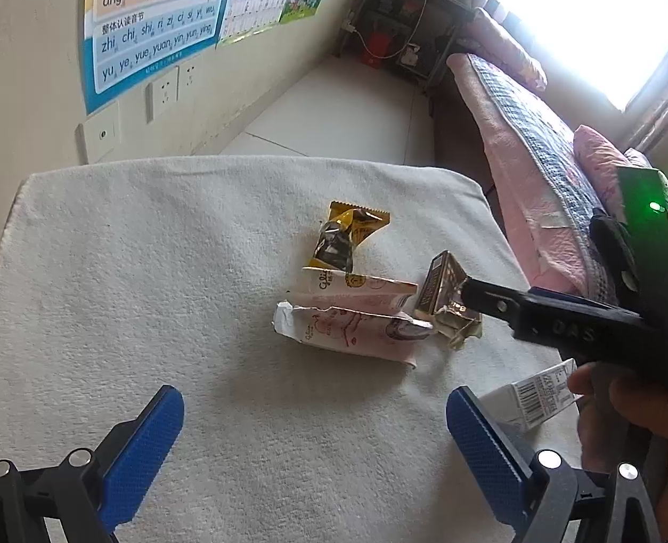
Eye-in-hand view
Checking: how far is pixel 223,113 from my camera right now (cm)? 85.9 centimetres
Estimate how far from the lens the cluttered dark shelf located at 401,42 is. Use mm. 1815 millimetres
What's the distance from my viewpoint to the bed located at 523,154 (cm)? 64.0 centimetres
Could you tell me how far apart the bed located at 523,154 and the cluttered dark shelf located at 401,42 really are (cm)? 175.0 centimetres
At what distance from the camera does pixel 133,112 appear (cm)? 45.9 centimetres
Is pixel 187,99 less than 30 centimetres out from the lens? no
